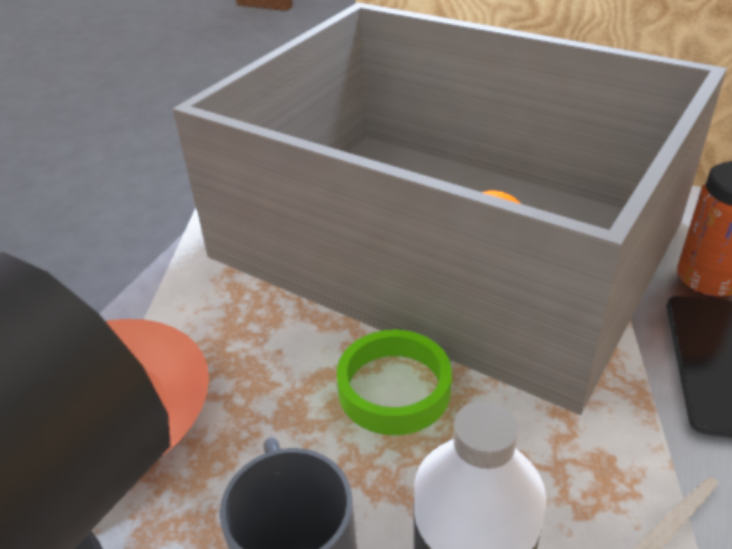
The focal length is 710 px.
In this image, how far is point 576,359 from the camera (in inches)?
20.82

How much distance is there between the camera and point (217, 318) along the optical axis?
0.664 meters

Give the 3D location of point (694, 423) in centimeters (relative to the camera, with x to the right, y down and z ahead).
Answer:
(25.0, 11.3, 54.2)

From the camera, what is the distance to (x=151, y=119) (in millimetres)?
2437

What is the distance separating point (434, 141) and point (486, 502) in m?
0.581

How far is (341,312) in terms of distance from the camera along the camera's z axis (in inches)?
25.96

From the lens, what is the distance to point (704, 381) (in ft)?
1.875

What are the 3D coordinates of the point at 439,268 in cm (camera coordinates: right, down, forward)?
(5.8, -0.5, 55.4)

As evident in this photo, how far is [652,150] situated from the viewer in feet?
2.329

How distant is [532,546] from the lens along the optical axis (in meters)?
0.362

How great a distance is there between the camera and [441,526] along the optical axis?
0.351 m

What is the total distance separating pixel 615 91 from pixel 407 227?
0.297m

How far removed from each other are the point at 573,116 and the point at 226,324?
1.354ft

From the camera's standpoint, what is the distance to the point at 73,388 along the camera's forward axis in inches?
9.09

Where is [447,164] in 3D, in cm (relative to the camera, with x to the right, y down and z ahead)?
(9.8, -13.2, 85.1)

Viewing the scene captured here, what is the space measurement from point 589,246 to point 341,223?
208mm
